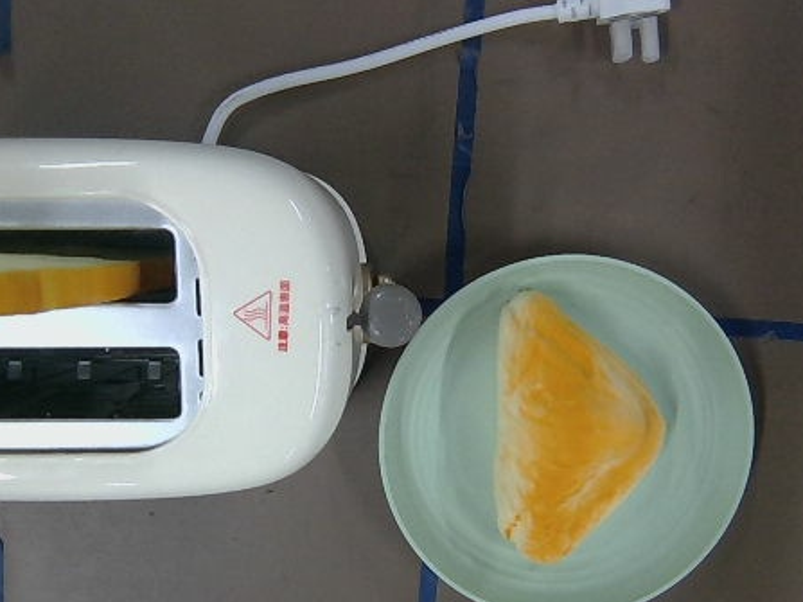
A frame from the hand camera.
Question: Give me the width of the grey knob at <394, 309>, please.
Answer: 2.3 centimetres

